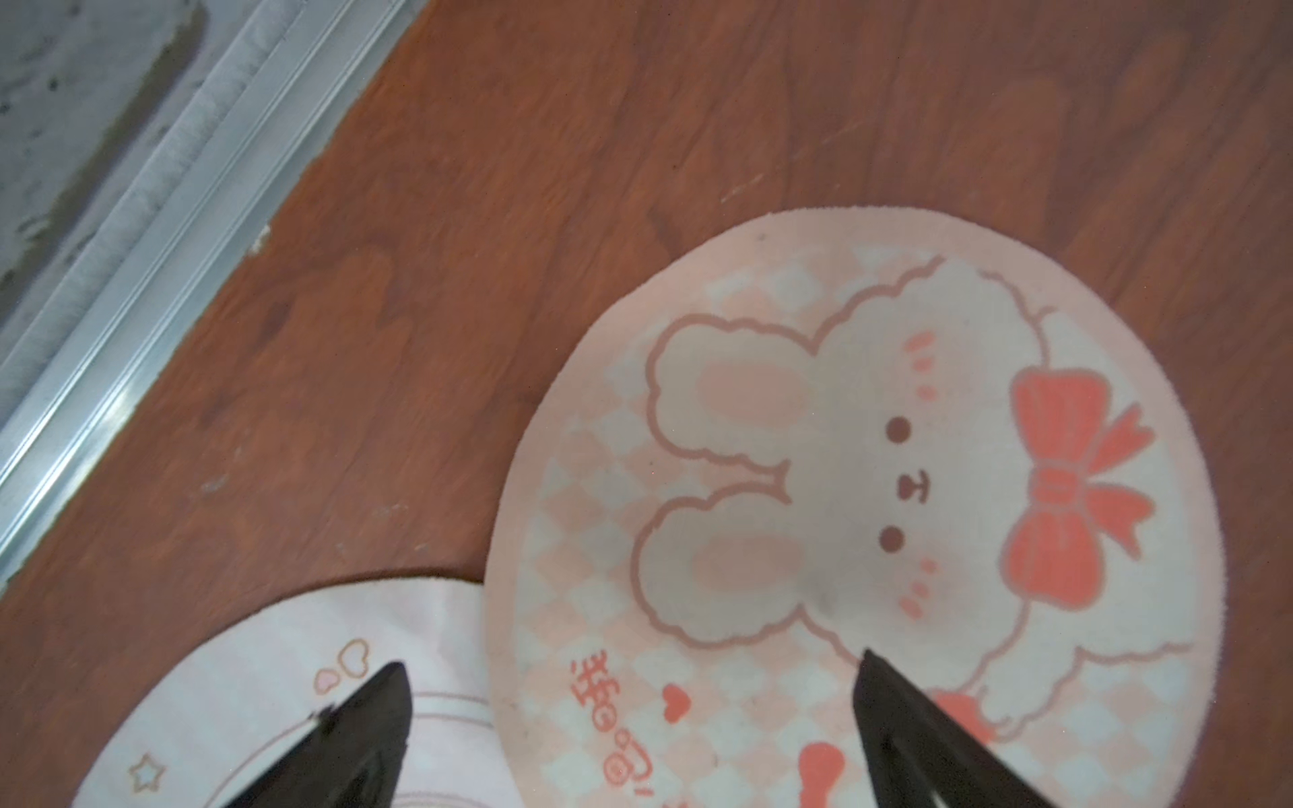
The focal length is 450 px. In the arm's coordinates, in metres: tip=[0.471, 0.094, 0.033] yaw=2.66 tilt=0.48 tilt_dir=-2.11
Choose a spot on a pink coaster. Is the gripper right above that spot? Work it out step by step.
Pink coaster: at (859, 442)
Where the gripper would land: (635, 639)
Gap right in the image ≈ 0.054 m
Gap up in the image ≈ 0.043 m
Image right, in the arm's axes = (cos(yaw), sin(yaw)) = (cos(2.66), sin(2.66)) = (-0.886, 0.463)
Image up, in the arm's axes = (-sin(yaw), cos(yaw)) = (-0.463, -0.886)
Move = gap right × image right + gap up × image up = 0.054 × (-0.886, 0.463) + 0.043 × (-0.463, -0.886) = (-0.068, -0.013) m
Goal = tip + move = (0.471, 0.094) + (-0.068, -0.013) = (0.403, 0.081) m
Distance to move = √((-0.068)² + (-0.013)²) = 0.069 m
Lined up (within 0.02 m)? 0.069 ≥ 0.02, so no
